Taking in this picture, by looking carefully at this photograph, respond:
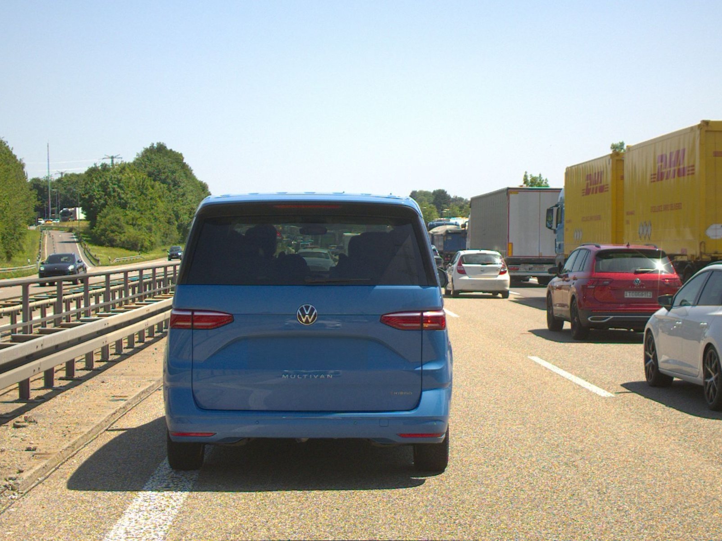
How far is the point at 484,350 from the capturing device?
23.3 meters

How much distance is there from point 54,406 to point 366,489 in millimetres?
5071

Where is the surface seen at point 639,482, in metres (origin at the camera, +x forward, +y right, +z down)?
(10.23, 1.84, 1.39)

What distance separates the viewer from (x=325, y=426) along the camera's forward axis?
31.2 feet

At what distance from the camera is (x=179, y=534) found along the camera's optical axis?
823 centimetres

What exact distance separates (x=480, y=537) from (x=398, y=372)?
168 centimetres

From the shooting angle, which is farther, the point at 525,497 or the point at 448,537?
the point at 525,497

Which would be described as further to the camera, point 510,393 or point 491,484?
point 510,393

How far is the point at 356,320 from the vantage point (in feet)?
31.5

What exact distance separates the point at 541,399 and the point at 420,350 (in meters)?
6.46

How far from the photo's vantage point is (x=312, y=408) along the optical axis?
9582mm

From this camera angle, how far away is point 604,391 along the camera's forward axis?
678 inches

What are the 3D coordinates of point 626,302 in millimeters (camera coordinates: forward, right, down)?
(25238, 4325, 523)

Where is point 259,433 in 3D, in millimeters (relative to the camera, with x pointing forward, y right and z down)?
(9496, -623, 998)

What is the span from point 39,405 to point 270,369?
5.13m

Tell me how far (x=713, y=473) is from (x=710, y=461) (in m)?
0.71

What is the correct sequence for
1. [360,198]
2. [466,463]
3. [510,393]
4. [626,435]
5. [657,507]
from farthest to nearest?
[510,393] → [626,435] → [466,463] → [360,198] → [657,507]

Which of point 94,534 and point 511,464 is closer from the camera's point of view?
point 94,534

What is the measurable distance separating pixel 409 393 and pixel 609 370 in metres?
10.7

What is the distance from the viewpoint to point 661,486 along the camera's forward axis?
1004 centimetres

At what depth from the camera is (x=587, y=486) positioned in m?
10.0

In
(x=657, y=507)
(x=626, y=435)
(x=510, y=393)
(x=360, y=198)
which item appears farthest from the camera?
(x=510, y=393)

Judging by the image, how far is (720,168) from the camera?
1195 inches
